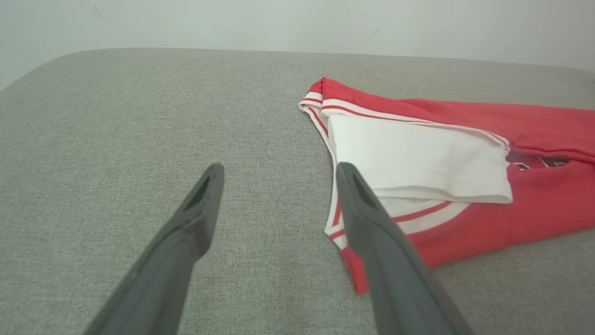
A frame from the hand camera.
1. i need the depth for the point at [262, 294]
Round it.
0.17 metres
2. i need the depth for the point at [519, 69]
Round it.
0.49 metres
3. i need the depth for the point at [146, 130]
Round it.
0.26 metres
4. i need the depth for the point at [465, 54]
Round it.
0.68 metres
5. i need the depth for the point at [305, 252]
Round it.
0.19 metres
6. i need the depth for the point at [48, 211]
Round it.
0.19 metres
